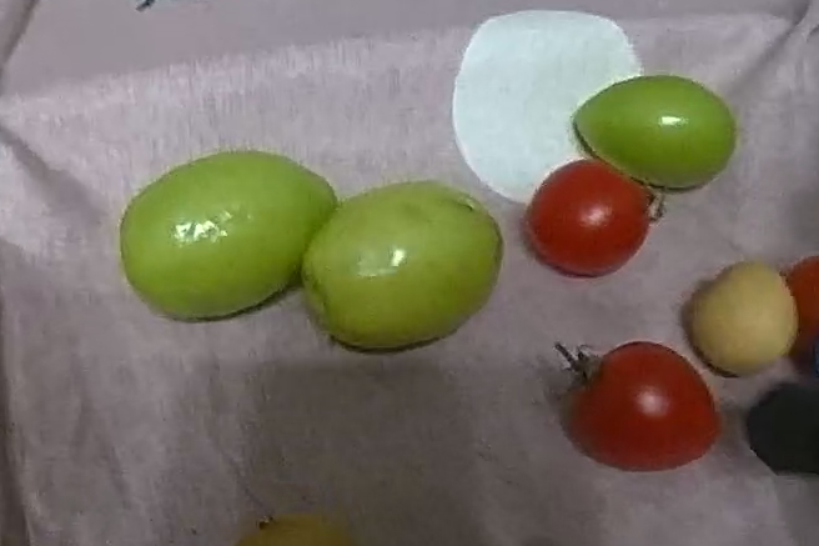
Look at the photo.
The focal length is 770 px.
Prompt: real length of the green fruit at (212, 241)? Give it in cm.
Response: Maybe 4.9 centimetres.

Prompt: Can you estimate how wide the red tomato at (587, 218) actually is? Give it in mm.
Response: Something like 29 millimetres.

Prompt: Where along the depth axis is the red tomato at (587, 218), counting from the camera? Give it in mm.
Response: 181 millimetres from the camera.

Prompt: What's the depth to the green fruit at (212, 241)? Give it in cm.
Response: Depth: 15.8 centimetres.

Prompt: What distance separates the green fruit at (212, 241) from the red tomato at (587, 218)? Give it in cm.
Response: About 8.9 centimetres, straight-line.

